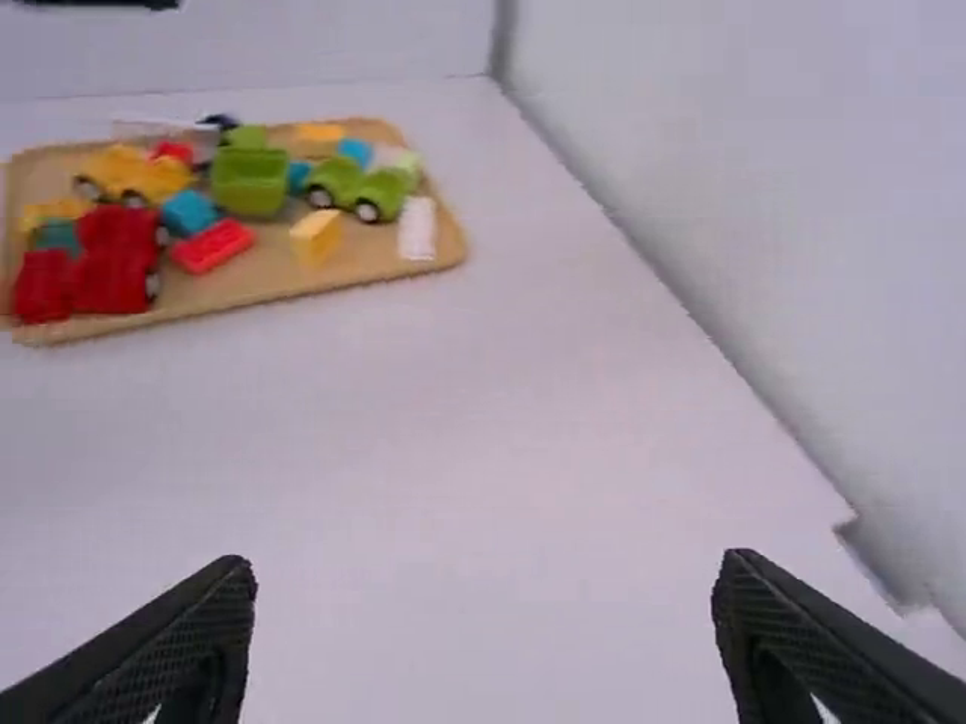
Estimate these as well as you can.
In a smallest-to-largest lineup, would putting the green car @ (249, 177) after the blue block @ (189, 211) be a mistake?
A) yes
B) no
B) no
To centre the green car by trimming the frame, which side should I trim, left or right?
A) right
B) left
A) right
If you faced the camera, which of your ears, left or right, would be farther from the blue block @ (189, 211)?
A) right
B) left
B) left
